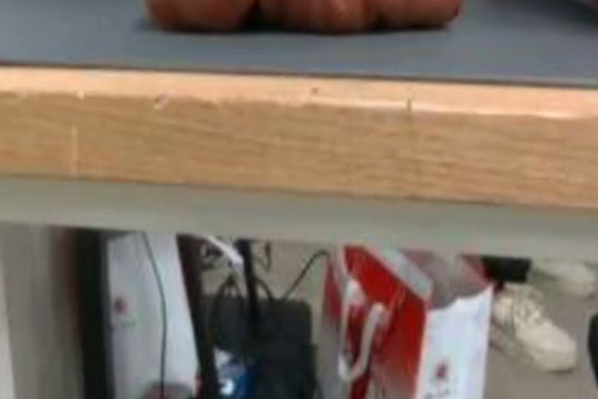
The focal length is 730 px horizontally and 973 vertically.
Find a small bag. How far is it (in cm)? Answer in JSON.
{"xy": [402, 355], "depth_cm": 133.1}
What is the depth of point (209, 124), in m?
0.220
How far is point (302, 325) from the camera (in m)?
1.707
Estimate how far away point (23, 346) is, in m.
1.123
